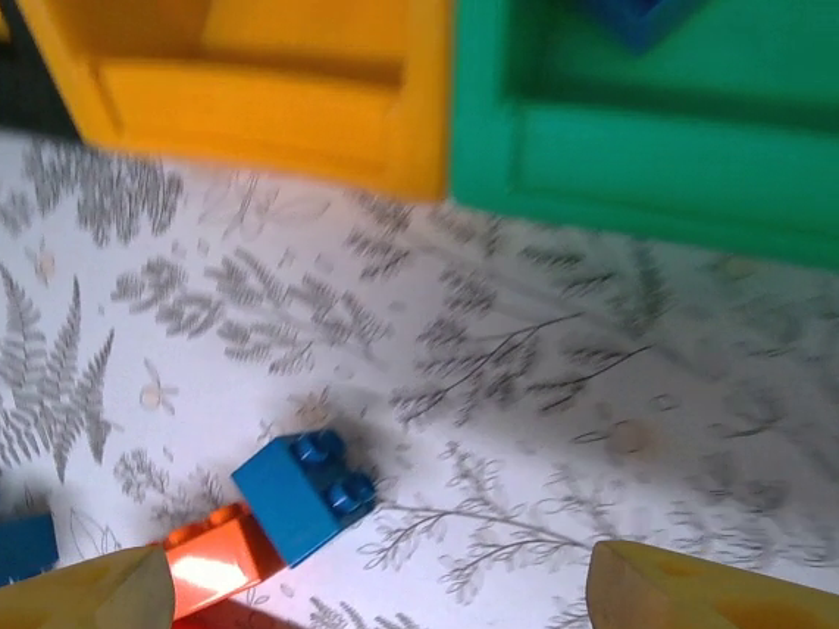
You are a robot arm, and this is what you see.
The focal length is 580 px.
**Question:** Which item is farther from the fingertips of the robot's gripper, the yellow-orange bin at column 325, row 88 or the blue brick at column 299, row 485?
**Answer:** yellow-orange bin

**Question:** If the green container at column 700, row 140 were picked up and set down at the yellow-orange bin at column 325, row 88, which way would it have moved across the image: left or right?
**Answer:** left

**Question:** Picture-wise, does getting the blue brick at column 299, row 485 to the green container at column 700, row 140 require moving it down or up?
**Answer:** up

**Question:** Assess: does a 0.1 m forward motion of the gripper leave the fingertips short of the green container at column 700, row 140?
**Answer:** No.

